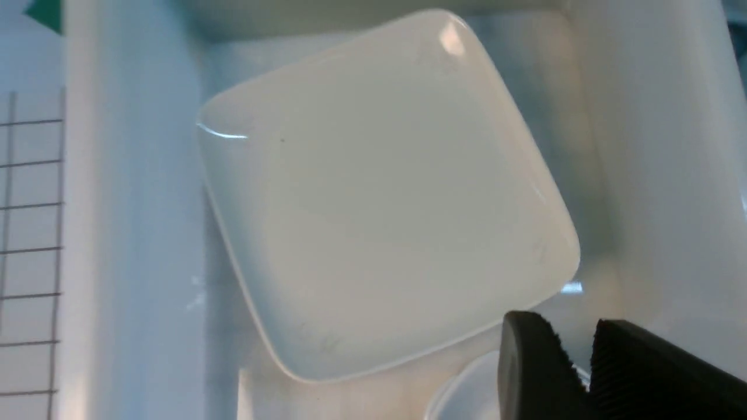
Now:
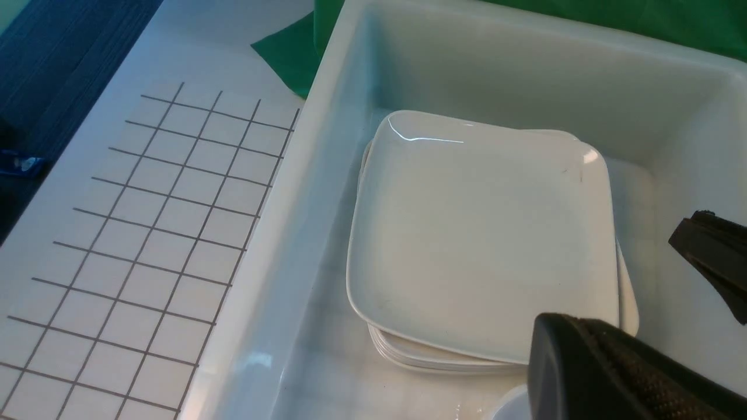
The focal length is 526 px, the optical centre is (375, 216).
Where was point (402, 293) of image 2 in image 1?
[297, 298]
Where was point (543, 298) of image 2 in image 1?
[463, 246]
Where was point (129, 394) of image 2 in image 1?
out of view
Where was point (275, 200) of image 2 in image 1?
[69, 276]
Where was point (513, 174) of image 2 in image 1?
[391, 92]
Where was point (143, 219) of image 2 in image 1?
out of view
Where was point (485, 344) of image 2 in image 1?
[408, 328]
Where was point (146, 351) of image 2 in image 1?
out of view
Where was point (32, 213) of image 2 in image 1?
out of view
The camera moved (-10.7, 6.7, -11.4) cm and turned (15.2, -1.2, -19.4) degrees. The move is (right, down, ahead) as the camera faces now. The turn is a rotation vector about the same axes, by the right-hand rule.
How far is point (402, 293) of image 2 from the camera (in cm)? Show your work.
Same point in image 1: (297, 298)
Lens distortion: small
Without the rotation = (297, 298) rotated by (-15.2, 1.2, 19.4) degrees = (254, 415)
Parallax in x = 254 - 402 = -148 px
Pixels from centre = 254 - 375 = -121 px
Depth = (focal length * move right - pixels from centre * move ahead) / parallax = (526 * (-10.7) - (-121) * (-11.4)) / (-148) = (-5628.2 - 1379.4) / (-148) = -7007.6 / (-148) = 47.3 cm
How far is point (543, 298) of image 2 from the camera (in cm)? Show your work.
Same point in image 1: (463, 246)
Lens distortion: small
Without the rotation = (463, 246) rotated by (-15.2, 1.2, 19.4) degrees = (439, 421)
Parallax in y = 421 - 298 = 123 px
Pixels from centre = 421 - 216 = 205 px
Depth = (focal length * move down - pixels from centre * move ahead) / parallax = (526 * 6.7 - 205 * (-11.4)) / 123 = (3524.2 - (-2337)) / 123 = 5861.2 / 123 = 47.7 cm
